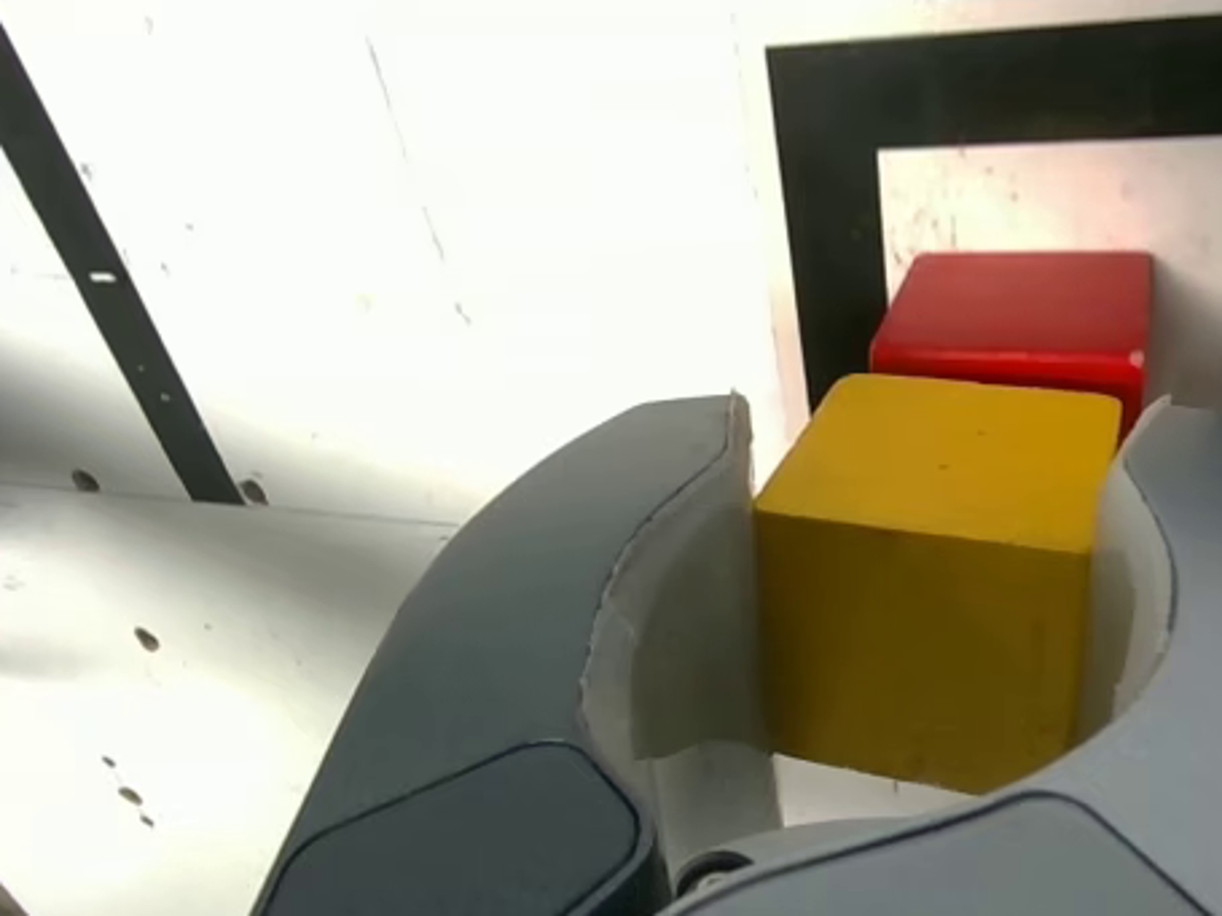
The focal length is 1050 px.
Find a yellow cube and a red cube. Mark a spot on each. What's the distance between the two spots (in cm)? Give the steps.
Yellow cube: pixel (879, 651), depth: about 11.7 cm
Red cube: pixel (1059, 321), depth: about 15.8 cm
Offset in the image plane: about 5.4 cm
Depth offset = 15.8 - 11.7 = 4.1 cm
Total distance = sqrt(offset in the image plane^2 + depth offset^2) = sqrt(5.4^2 + 4.1^2) = 6.8 cm
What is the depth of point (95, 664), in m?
0.373
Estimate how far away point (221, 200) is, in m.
0.233
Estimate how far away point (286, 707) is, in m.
0.349
